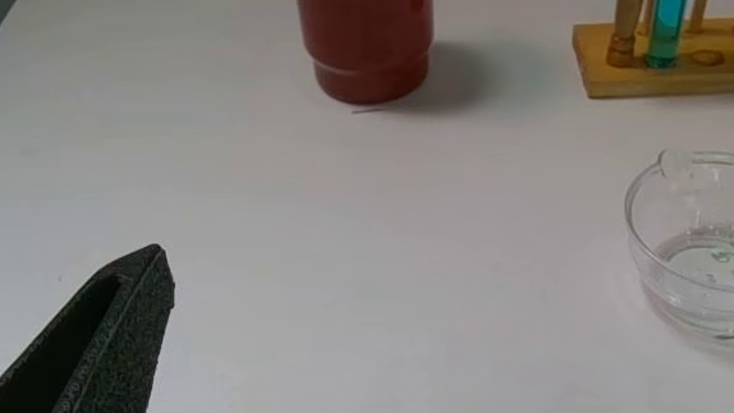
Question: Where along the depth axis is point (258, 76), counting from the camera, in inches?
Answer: 20.9 inches

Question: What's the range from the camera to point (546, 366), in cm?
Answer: 34.1 centimetres

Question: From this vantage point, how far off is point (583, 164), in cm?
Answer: 44.2 centimetres

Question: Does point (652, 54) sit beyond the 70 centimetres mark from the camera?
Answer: no

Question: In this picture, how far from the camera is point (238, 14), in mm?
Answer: 595 millimetres

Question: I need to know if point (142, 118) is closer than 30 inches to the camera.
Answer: yes

